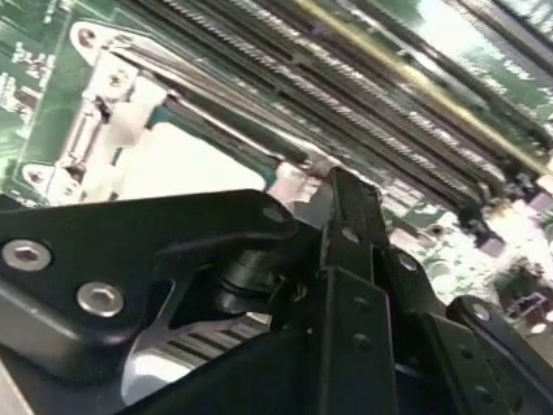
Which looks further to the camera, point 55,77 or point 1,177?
point 1,177

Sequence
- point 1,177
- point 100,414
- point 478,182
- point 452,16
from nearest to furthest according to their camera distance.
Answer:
point 100,414
point 452,16
point 478,182
point 1,177

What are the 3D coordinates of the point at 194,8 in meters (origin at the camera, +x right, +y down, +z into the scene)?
(-0.022, -0.055, 0.145)

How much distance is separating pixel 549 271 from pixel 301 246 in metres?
0.12

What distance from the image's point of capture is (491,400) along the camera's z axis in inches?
3.13

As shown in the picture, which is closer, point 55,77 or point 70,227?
point 70,227

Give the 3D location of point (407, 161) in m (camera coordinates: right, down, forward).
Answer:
(0.042, -0.014, 0.162)

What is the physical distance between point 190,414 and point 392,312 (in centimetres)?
5.4

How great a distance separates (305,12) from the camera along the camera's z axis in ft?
0.47

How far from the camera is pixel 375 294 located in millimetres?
95

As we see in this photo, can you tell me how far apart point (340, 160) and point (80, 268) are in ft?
0.35

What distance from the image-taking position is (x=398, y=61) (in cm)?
14.6

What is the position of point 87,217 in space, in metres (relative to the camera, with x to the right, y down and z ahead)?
(-0.031, 0.002, 0.086)

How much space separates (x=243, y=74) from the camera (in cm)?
15.4

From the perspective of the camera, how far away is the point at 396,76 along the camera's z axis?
14.8cm

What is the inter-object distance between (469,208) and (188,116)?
9.4 centimetres

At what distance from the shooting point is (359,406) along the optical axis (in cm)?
6.8

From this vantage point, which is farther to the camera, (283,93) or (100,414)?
(283,93)

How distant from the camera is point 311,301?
0.315 ft

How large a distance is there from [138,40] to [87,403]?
11.3 cm

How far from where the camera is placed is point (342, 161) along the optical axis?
16.8cm

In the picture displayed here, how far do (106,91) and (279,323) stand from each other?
0.310 ft

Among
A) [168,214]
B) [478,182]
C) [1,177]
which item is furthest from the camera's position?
[1,177]
